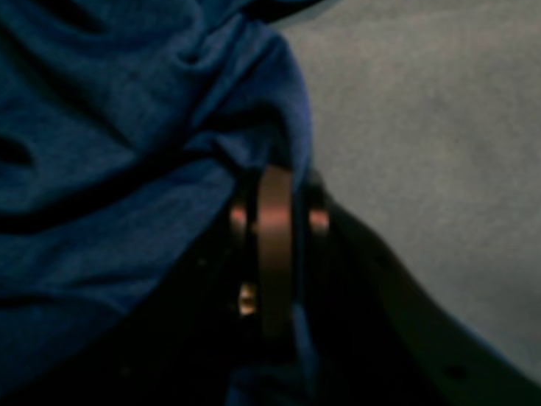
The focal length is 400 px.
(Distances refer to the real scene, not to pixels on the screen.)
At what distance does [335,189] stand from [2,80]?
10.0 cm

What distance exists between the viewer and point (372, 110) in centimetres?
11.9

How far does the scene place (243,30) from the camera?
4.57 inches

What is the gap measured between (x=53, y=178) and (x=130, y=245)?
0.028 meters

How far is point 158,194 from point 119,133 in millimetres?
19

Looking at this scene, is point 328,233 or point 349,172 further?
point 349,172

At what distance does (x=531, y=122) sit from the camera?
4.25 inches

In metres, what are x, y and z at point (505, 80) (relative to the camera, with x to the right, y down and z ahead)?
(0.066, -0.034, 0.112)

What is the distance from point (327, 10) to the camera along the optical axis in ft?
0.423

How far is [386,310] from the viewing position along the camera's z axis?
0.066 meters

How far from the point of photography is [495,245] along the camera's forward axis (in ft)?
0.341

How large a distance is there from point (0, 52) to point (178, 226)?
7.3 centimetres

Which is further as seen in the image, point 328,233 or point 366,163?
point 366,163

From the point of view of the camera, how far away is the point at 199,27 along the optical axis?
11.2 centimetres

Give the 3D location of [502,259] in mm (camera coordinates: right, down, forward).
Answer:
(61, 15, 103)

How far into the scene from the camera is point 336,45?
12.6cm

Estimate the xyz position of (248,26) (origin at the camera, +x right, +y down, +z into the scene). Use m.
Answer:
(-0.006, -0.049, 0.116)

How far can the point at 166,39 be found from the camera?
111mm

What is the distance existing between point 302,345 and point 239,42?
0.082m

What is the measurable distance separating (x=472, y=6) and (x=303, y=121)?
6.3cm
